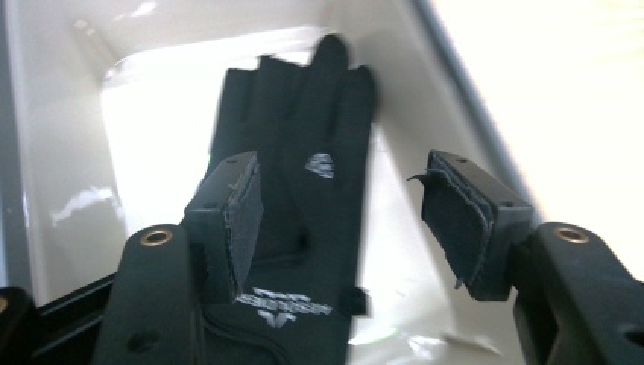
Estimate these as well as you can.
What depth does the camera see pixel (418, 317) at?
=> 8.0 in
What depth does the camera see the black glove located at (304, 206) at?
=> 8.2 in
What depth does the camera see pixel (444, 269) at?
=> 8.5 in
